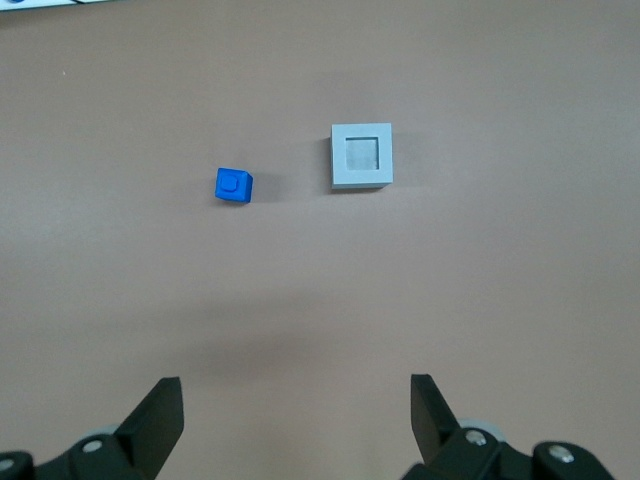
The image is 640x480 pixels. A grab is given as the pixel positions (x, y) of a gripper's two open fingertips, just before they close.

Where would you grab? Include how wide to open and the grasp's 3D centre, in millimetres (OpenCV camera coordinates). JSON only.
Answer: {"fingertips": [[213, 183], [255, 189]], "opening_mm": 68, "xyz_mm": [-142, -86, 611]}

